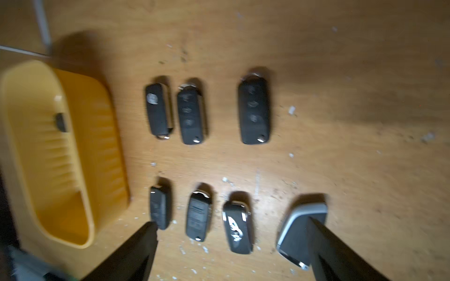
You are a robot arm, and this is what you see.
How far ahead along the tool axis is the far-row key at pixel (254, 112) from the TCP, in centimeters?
about 9.2 centimeters
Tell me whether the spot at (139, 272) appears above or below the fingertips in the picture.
below
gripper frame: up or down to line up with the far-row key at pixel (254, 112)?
up
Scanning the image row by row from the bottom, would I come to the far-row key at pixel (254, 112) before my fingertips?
no
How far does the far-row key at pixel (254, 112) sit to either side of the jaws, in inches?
right: 1.0 inches
